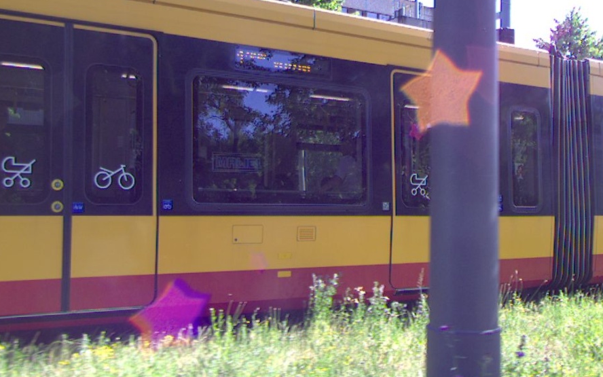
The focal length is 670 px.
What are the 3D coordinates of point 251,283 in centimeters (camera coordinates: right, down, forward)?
(-48, 89, 658)

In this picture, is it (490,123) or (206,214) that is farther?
(206,214)

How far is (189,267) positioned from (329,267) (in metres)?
1.52

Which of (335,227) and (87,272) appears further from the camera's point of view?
(335,227)

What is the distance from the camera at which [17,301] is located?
18.3 ft

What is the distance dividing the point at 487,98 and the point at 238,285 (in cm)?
389

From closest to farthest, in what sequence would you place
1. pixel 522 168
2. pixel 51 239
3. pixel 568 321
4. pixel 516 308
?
pixel 51 239, pixel 568 321, pixel 516 308, pixel 522 168

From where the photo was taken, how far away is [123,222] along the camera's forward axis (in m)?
5.95

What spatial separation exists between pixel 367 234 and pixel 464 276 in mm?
4145

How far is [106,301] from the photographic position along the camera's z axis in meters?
5.90

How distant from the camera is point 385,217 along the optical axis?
7.27 meters

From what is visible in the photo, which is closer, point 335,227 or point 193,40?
point 193,40

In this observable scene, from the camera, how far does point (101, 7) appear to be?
5.95 m

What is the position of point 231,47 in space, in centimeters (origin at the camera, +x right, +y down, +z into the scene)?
(-67, -131, 653)

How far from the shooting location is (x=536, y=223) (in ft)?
28.1

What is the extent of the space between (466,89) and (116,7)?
397cm

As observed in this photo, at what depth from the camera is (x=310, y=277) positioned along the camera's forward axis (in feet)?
22.2

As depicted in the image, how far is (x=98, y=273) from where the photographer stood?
5.90 meters

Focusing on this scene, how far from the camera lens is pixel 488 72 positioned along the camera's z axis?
3131mm

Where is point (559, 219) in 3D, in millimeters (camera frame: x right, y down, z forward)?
(3398, 392, 8611)

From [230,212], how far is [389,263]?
1.97 meters

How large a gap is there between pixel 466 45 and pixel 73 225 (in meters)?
3.94

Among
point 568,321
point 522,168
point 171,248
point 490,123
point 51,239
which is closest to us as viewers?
point 490,123
